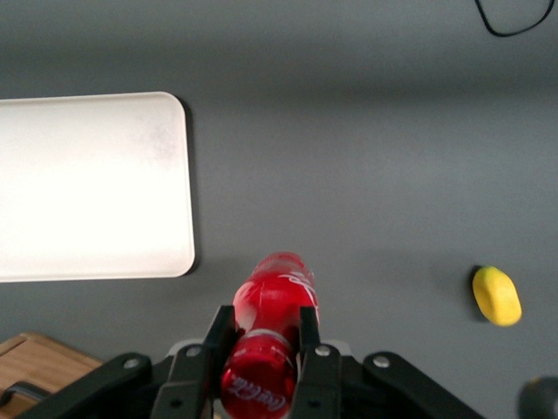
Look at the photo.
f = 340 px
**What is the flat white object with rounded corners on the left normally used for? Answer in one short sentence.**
It looks like a tray, which is normally used for holding or carrying things.

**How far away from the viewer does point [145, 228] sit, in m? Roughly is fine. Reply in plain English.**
I'd say 0.49 meters.

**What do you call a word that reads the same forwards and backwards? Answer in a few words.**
A palindrome

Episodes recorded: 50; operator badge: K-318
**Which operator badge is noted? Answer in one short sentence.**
The operator badge noted is K-318.

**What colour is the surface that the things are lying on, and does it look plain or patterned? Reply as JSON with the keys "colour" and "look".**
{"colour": "grey", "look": "plain"}

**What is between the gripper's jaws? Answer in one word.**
Bottle

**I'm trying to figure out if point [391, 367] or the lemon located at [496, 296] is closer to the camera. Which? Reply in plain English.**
Point [391, 367] is closer to the camera.

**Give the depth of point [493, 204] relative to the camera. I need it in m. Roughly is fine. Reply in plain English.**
Point [493, 204] sits about 0.49 meters away.

